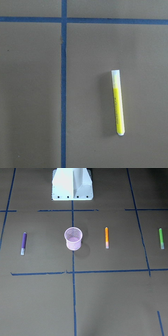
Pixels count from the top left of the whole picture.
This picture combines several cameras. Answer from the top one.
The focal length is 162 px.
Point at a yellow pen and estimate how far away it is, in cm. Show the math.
Location: (118, 103)
Edges: (115, 69), (120, 135)
Apparent size = sqrt((120 - 115)^2 + (135 - 69)^2) = 66 px
Actual size: about 13.4 cm
Distance from the camera = focal length * actual size / apparent size = 162 * 13.4 / 66 = 32.9 cm
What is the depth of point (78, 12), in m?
0.318
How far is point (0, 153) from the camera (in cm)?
33.6
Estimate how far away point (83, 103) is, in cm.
33.3
